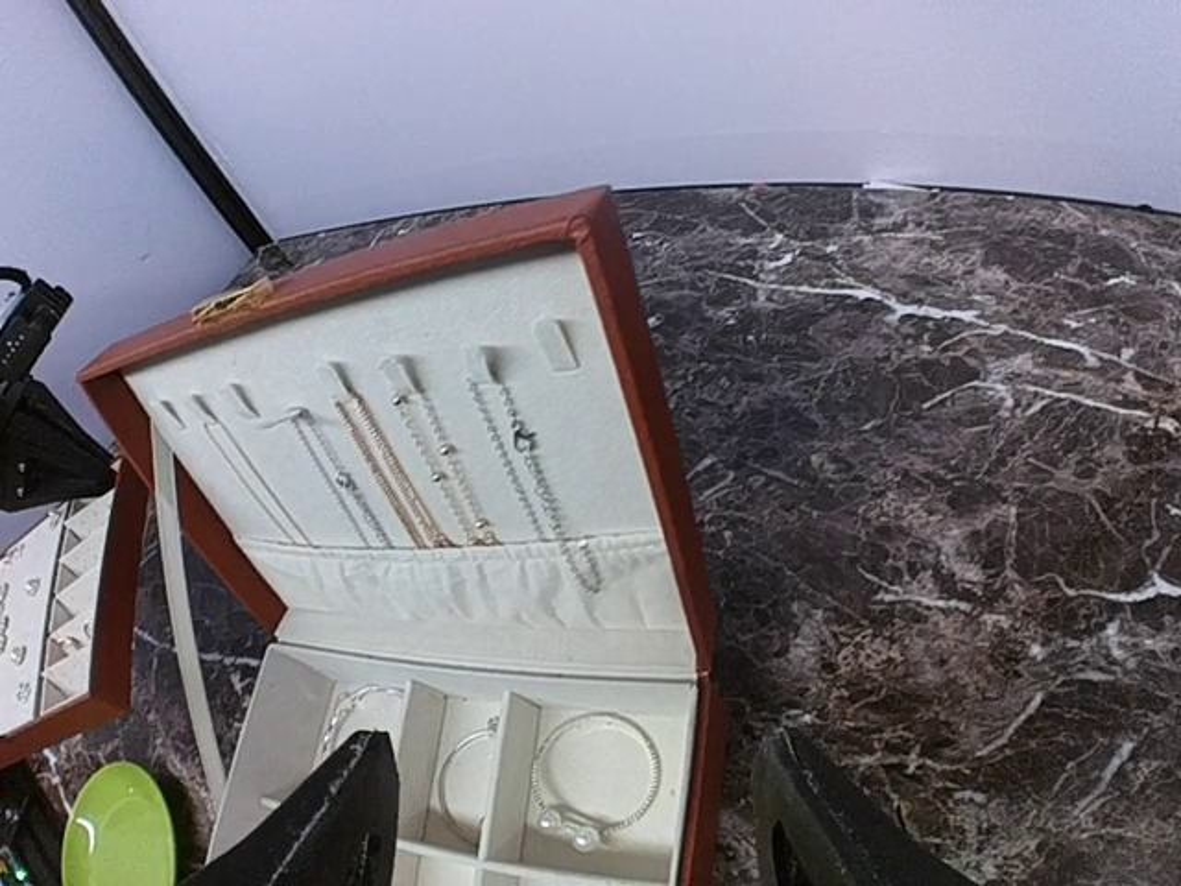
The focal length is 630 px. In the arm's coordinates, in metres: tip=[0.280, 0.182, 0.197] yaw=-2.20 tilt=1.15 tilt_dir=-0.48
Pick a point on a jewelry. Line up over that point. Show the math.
Jewelry: at (587, 835)
Going straight down, the gripper lands at: (698, 819)
Offset right in the picture: about -0.057 m
Offset up in the picture: about 0.000 m
Picture right, in the arm's axes = (cos(yaw), sin(yaw)) = (cos(-2.20), sin(-2.20)) = (-0.589, -0.808)
Picture up, in the arm's axes = (-sin(yaw), cos(yaw)) = (0.808, -0.589)
Move = offset right * picture right + offset up * picture up = -0.057 * (-0.589, -0.808) + 0.000 * (0.808, -0.589) = (0.034, 0.046) m
New position = tip + move = (0.280, 0.182) + (0.034, 0.046) = (0.314, 0.228) m
Distance to move = sqrt(0.034^2 + 0.046^2) = 0.057 m
Lined up already (within 0.02 m)? 0.057 >= 0.02, so no
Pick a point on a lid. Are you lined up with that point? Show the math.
Lid: at (440, 386)
Going straight down, the gripper lands at: (698, 819)
Offset right in the picture: about -0.050 m
Offset up in the picture: about 0.116 m
Picture right, in the arm's axes = (cos(yaw), sin(yaw)) = (cos(-2.20), sin(-2.20)) = (-0.589, -0.808)
Picture up, in the arm's axes = (-sin(yaw), cos(yaw)) = (0.808, -0.589)
Move = offset right * picture right + offset up * picture up = -0.050 * (-0.589, -0.808) + 0.116 * (0.808, -0.589) = (0.123, -0.028) m
New position = tip + move = (0.280, 0.182) + (0.123, -0.028) = (0.403, 0.154) m
Distance to move = sqrt(0.123^2 + (-0.028)^2) = 0.126 m
Lined up (within 0.02 m)? 0.126 >= 0.02, so no
